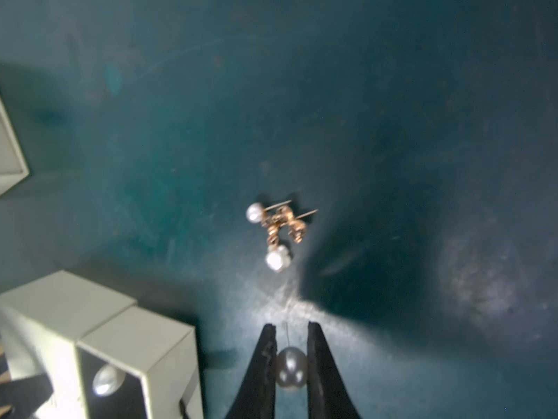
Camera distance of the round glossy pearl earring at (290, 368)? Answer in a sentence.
From the viewpoint of this photo, the round glossy pearl earring at (290, 368) is 3.2 inches away.
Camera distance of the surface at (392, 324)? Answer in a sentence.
From the viewpoint of this photo, the surface at (392, 324) is 3.8 inches away.
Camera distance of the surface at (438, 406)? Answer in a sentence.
From the viewpoint of this photo, the surface at (438, 406) is 3.7 inches away.
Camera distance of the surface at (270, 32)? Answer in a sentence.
From the viewpoint of this photo, the surface at (270, 32) is 3.6 inches away.
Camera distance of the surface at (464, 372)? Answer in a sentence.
From the viewpoint of this photo, the surface at (464, 372) is 3.5 inches away.
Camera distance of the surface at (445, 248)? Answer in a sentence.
From the viewpoint of this photo, the surface at (445, 248) is 3.3 inches away.
